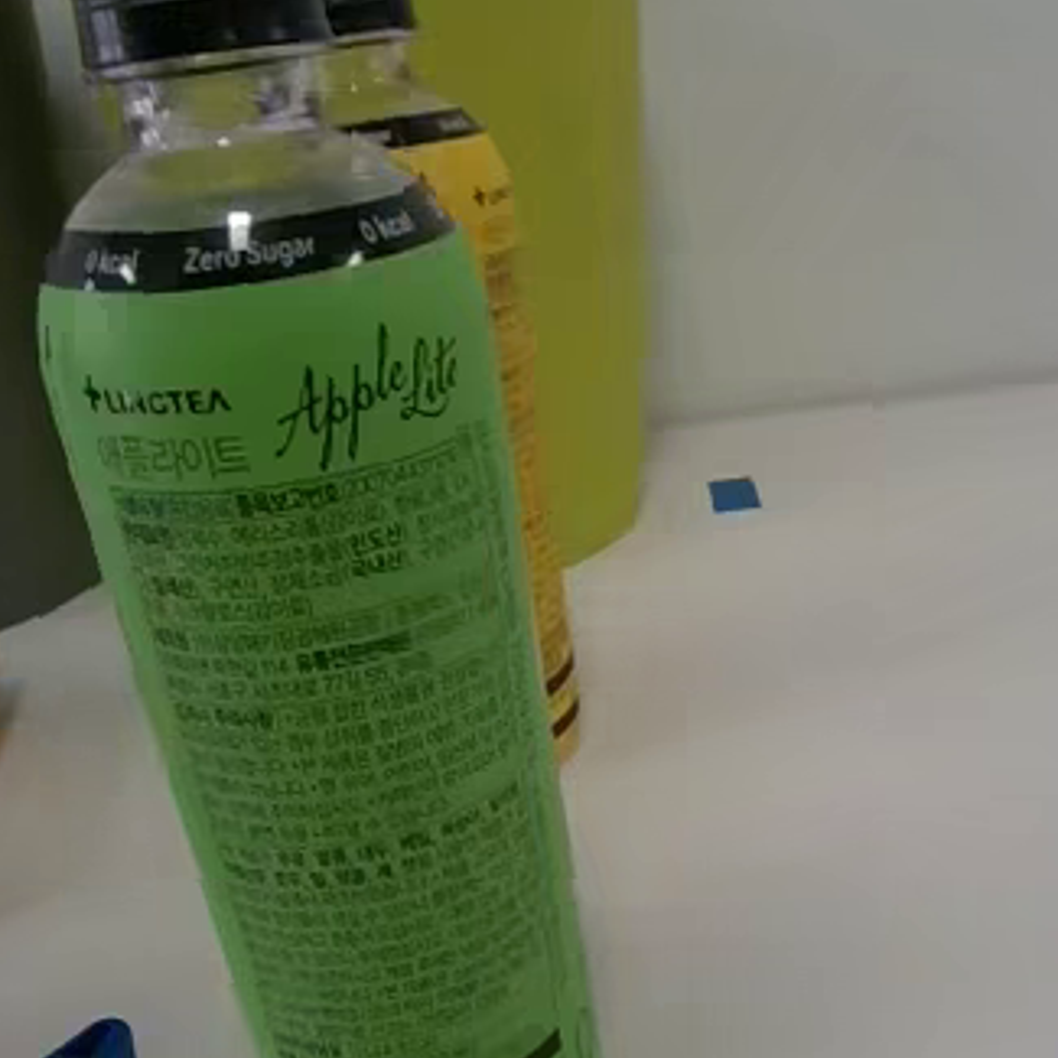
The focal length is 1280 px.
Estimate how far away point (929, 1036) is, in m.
0.252
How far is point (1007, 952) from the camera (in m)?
0.271
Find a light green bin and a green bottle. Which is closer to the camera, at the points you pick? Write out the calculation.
Light green bin: at (564, 118), depth ≈ 41.0 cm
Green bottle: at (320, 577), depth ≈ 16.8 cm
Compare the depths: 16.8 < 41.0
Closer: green bottle
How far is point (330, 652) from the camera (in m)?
0.173
